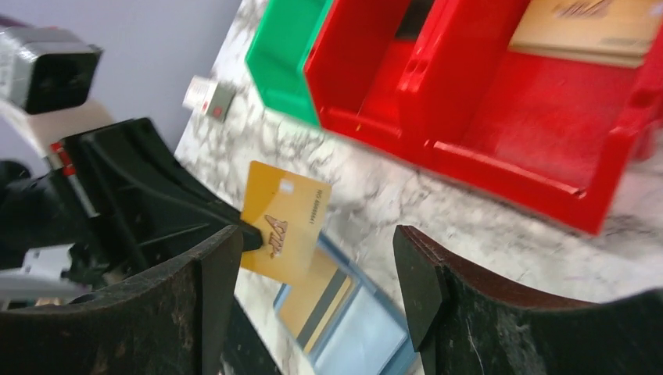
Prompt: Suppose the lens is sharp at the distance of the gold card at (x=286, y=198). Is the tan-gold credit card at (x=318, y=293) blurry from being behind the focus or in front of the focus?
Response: behind the focus

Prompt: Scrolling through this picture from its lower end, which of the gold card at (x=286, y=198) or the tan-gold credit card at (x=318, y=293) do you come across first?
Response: the tan-gold credit card

